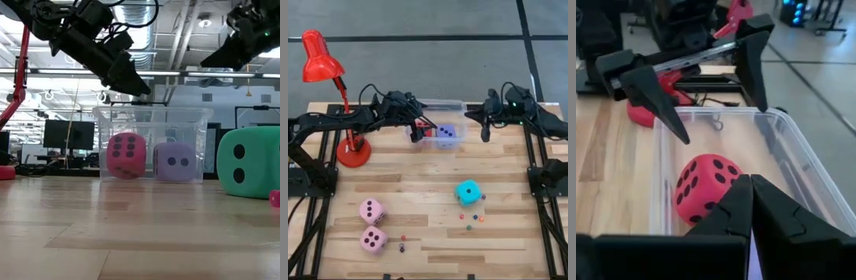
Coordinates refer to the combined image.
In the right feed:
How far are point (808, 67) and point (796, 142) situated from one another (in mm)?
3141

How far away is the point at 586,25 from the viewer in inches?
21.38

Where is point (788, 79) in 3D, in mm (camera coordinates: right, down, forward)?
(806, -674, 2804)

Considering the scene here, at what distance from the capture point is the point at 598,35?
56.0cm

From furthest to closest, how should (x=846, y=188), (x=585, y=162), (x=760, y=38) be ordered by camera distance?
(x=846, y=188), (x=585, y=162), (x=760, y=38)

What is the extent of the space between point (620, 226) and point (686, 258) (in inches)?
14.73

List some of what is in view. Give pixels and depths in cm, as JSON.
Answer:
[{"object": "red die", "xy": [703, 187], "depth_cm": 31.8}]

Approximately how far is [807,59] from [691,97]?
3185 millimetres

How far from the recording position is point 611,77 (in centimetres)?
22.3

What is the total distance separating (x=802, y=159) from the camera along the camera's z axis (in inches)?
12.31

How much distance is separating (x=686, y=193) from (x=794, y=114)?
2.093 meters

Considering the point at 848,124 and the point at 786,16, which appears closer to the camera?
the point at 848,124

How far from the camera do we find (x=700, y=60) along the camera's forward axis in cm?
26.5

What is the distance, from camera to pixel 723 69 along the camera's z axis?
2.592ft

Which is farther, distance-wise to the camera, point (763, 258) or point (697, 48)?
point (697, 48)

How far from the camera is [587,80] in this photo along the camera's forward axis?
2.069ft

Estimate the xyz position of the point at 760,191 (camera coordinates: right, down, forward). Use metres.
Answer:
(0.015, 0.018, 0.086)

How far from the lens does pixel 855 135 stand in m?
2.087
